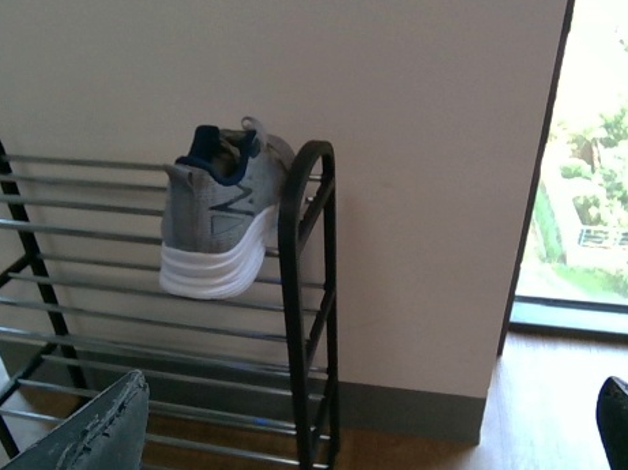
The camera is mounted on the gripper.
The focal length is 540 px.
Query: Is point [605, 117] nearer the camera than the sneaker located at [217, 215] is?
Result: No.
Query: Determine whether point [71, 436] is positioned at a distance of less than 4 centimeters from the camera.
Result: No.
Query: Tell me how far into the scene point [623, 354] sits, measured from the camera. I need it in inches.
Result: 43.7 inches.
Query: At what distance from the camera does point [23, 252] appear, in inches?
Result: 34.7 inches.
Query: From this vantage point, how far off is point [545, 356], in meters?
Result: 1.109 meters.
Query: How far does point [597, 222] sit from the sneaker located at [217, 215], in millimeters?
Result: 960 millimeters.
